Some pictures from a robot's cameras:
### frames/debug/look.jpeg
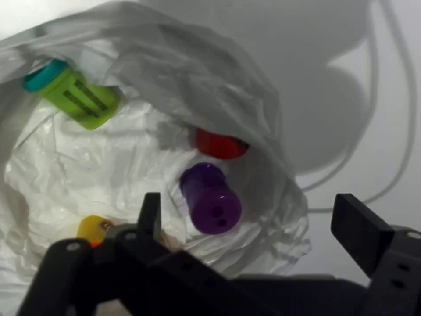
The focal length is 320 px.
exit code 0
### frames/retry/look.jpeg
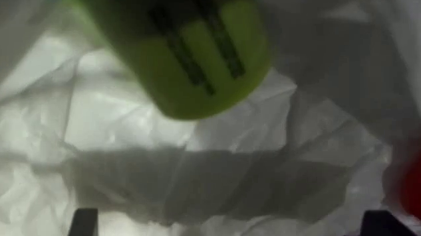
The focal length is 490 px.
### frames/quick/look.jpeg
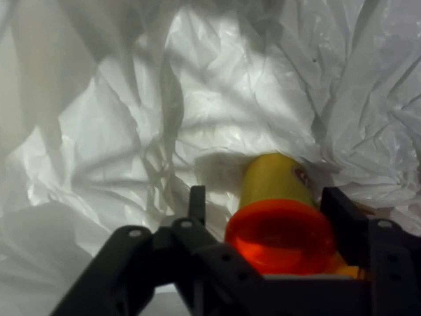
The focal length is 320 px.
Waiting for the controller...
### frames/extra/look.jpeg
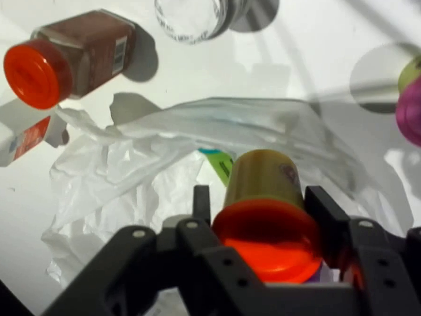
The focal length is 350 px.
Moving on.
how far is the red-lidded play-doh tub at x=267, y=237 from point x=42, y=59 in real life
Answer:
17.4 centimeters
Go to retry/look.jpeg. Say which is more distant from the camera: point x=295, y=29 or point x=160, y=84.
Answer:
point x=295, y=29
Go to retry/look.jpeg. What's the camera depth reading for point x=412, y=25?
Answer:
10.2 centimeters
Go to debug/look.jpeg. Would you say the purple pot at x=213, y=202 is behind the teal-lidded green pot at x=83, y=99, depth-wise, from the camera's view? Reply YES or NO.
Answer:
YES
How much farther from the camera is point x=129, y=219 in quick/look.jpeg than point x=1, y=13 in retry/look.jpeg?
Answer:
2.5 centimeters
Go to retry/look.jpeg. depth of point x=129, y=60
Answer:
12.4 centimeters
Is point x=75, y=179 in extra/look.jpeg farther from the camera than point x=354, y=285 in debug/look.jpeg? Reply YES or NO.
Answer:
YES
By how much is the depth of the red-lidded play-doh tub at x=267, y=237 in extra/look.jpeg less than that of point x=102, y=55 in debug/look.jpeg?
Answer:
4.9 centimeters
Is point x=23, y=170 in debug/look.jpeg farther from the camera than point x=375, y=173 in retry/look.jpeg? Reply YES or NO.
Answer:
YES
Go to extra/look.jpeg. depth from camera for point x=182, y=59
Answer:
30.1 centimeters
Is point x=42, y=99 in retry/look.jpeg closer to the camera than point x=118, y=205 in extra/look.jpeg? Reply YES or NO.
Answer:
YES
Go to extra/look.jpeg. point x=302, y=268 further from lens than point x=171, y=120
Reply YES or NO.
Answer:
NO
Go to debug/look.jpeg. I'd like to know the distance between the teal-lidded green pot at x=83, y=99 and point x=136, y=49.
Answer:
5.6 centimeters
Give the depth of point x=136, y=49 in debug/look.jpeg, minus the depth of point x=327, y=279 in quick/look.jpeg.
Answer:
10.0 centimeters
